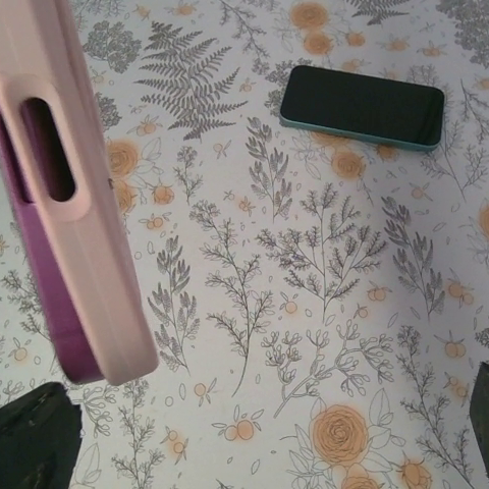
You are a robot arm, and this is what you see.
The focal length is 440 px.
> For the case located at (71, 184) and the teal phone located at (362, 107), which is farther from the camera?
The teal phone.
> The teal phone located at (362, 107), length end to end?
Around 14.7 centimetres, longest side.
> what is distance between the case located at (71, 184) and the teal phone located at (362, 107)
Estimated: 35.7 centimetres.
